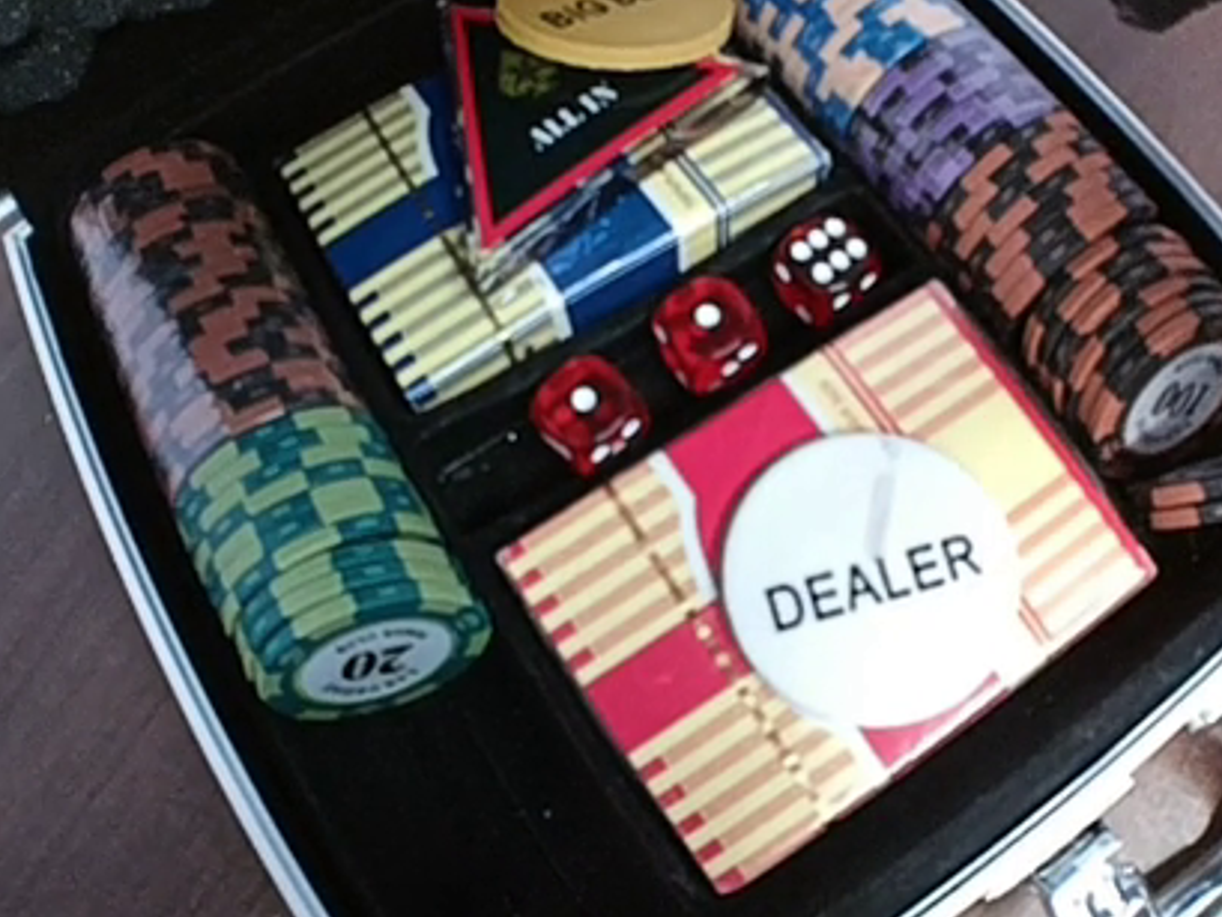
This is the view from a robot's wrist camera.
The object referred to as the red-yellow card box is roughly 3.5 inches long.
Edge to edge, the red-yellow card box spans 2.5 inches.
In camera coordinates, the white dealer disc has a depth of 6.1 inches.
